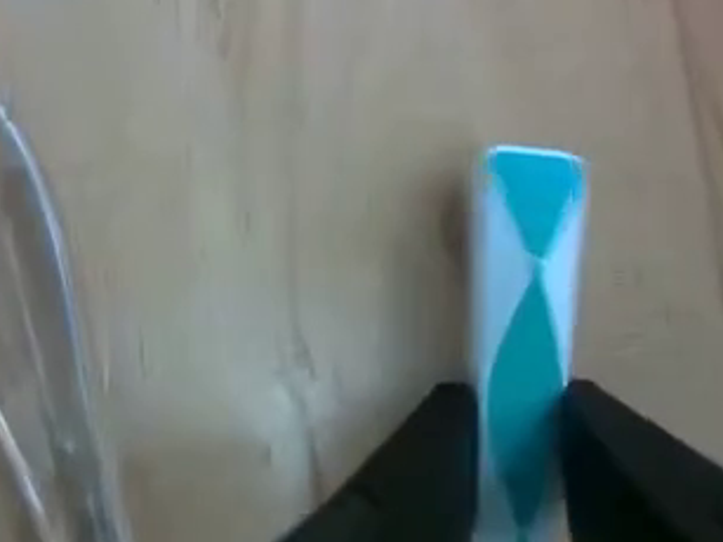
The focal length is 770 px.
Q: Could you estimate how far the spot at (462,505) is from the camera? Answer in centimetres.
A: 8.4 centimetres from the camera.
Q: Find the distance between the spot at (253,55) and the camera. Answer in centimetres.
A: It's roughly 11.0 centimetres from the lens.
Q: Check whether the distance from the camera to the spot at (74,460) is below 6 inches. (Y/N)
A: Y.
